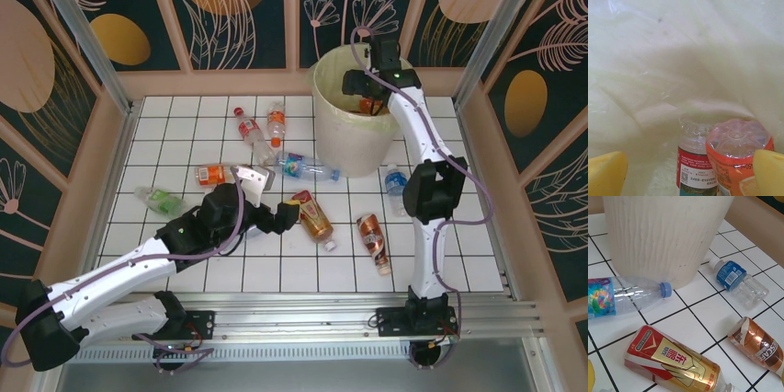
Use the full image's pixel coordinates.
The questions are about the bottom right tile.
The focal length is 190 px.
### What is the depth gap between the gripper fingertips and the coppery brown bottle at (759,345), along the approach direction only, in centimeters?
The coppery brown bottle at (759,345): 20.5 cm.

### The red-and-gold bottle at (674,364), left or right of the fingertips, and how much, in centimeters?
That's 1.8 cm left.

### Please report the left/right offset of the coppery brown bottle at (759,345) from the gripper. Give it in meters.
Should be 0.131 m right.

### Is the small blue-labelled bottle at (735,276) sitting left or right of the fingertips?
Right, judging by the image.

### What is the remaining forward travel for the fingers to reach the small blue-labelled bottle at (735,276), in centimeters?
I'd say 35.6 cm.

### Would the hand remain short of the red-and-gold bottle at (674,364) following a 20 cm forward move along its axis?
no

